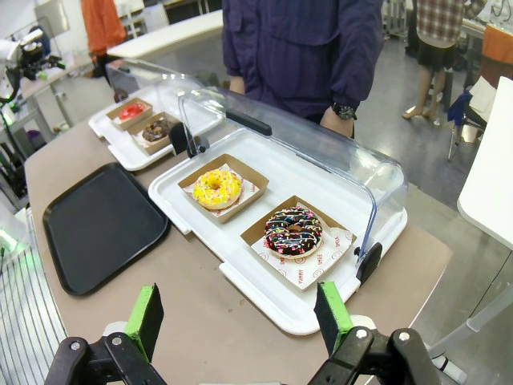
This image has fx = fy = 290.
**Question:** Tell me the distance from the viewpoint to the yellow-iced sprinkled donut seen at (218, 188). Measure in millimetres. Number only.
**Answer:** 558

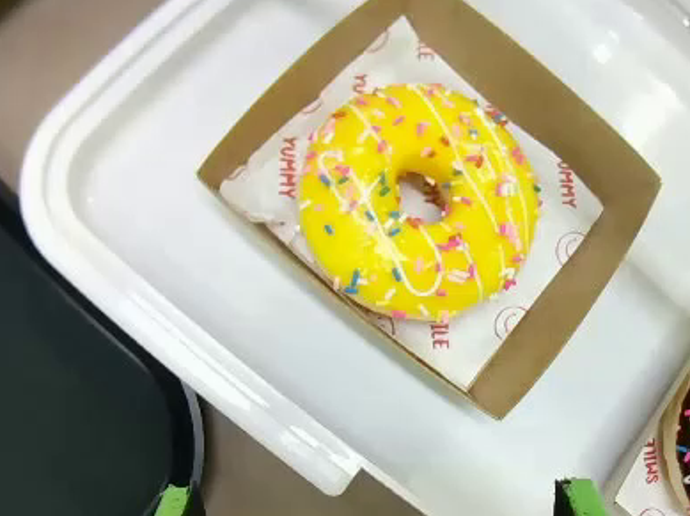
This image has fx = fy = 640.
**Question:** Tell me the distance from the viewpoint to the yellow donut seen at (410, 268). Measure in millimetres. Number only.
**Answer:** 225

